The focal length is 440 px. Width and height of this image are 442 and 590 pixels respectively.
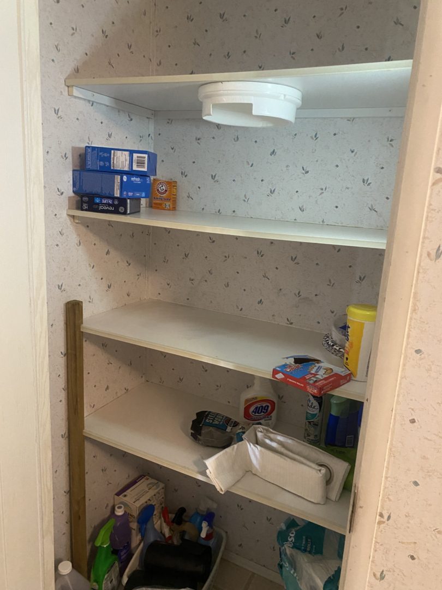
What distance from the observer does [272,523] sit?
172 centimetres

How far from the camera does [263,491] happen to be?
1.26 m

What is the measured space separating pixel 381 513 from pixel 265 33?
4.58ft

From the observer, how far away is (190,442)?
149cm

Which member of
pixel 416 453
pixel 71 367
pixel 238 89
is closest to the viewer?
pixel 416 453

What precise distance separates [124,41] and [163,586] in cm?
187

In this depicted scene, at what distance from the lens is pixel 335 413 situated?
134cm

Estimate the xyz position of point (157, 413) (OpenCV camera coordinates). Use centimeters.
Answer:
(-24, 45, 167)

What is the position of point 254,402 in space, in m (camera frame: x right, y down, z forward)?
(0.12, 0.38, 1.53)

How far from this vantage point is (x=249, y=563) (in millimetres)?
1804

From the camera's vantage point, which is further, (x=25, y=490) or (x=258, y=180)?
(x=258, y=180)

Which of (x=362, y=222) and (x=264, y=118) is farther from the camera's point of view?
(x=362, y=222)

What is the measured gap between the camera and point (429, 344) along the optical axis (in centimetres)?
49

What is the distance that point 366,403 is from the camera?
575mm

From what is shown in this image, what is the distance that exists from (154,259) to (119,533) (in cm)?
108

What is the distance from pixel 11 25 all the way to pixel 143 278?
1.03m

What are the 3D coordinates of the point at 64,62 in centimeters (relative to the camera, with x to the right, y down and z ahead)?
(-46, -69, 129)

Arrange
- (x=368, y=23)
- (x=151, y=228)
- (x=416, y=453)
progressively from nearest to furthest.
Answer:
(x=416, y=453)
(x=368, y=23)
(x=151, y=228)

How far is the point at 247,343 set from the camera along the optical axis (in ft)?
4.55

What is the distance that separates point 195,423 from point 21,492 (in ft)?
1.88

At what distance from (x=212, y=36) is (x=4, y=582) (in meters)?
1.71

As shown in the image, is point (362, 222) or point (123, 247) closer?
point (362, 222)

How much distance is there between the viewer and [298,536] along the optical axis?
143cm
